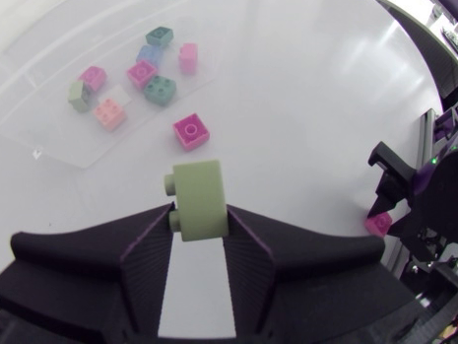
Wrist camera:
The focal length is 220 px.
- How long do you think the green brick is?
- 3.3 centimetres.
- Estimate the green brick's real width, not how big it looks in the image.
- 2.0 centimetres.
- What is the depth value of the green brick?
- 9.0 centimetres.
